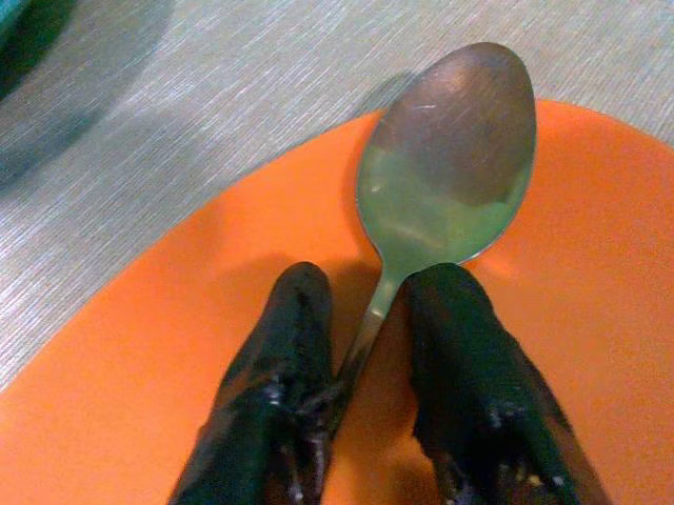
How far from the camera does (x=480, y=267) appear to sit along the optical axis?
0.104 m

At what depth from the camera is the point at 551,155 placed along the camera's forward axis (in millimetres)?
112

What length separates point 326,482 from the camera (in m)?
0.081

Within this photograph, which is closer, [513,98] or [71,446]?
[71,446]

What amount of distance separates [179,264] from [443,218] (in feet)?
0.215

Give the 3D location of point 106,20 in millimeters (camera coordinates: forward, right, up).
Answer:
(146, -79, 78)

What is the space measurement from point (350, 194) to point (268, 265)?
1.13 inches

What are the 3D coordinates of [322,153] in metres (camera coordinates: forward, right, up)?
(0.116, -0.004, 0.026)

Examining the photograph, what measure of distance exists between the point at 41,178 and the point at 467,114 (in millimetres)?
121

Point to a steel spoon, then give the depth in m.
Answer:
(448,174), 0.107 m

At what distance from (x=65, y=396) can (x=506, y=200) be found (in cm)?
11.0

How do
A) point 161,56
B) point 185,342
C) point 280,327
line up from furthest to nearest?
point 161,56 → point 185,342 → point 280,327

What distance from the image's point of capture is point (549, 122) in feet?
0.384

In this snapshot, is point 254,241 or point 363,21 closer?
point 254,241

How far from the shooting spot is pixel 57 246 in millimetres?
114

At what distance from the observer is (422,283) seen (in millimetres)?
87

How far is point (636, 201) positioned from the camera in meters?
0.105

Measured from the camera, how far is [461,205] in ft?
0.347
